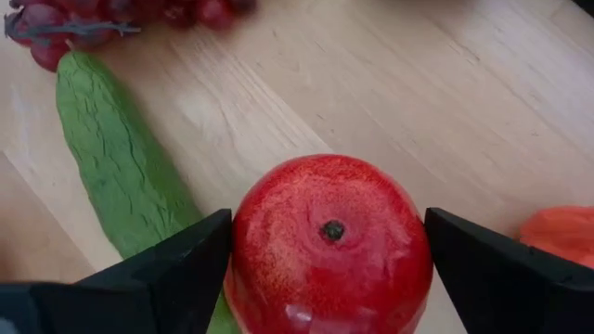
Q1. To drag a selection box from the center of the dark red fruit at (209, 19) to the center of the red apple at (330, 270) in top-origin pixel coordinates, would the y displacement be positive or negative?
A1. positive

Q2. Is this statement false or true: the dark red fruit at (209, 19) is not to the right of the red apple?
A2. true

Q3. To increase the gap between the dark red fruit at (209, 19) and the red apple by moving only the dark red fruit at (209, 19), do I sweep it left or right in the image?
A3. left

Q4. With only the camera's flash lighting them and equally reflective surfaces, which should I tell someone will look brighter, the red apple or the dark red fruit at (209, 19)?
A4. the red apple

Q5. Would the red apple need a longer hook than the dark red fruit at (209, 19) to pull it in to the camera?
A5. no

